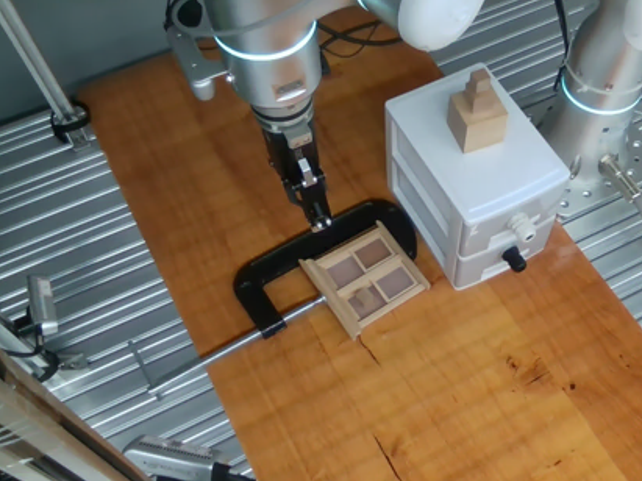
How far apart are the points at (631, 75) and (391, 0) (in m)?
0.509
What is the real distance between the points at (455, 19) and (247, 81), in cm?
21.8
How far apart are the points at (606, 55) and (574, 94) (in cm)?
10.0
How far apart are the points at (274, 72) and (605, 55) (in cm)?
50.4
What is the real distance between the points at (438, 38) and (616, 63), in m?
0.435
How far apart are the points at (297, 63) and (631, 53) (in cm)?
49.9
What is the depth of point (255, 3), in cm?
63.0
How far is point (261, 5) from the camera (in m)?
0.632
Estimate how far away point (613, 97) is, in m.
1.054
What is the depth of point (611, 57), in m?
0.991
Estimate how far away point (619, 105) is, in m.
1.071
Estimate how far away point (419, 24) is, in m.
0.629
